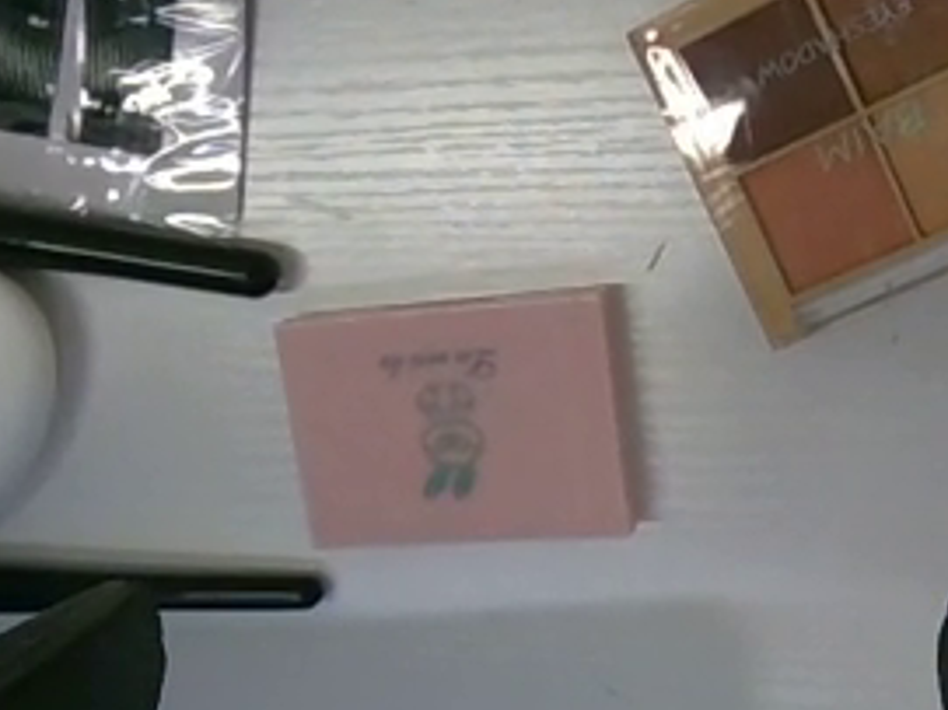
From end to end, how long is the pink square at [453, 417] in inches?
2.9 inches
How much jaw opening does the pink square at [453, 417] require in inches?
2.0 inches
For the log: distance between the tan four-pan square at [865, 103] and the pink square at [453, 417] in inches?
4.1 inches
